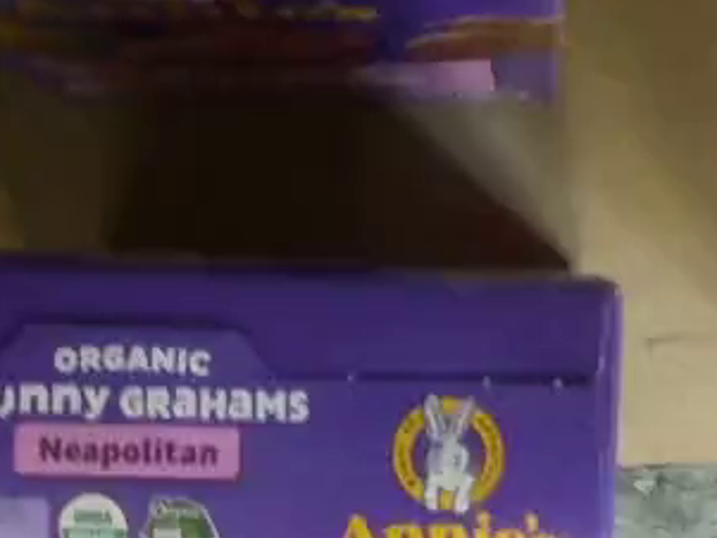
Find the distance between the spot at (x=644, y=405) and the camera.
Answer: 397 mm.
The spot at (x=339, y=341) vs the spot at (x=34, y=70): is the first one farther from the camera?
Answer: No.
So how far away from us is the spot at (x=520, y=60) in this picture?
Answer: 320 mm.
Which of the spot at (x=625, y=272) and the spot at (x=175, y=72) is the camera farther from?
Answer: The spot at (x=625, y=272).
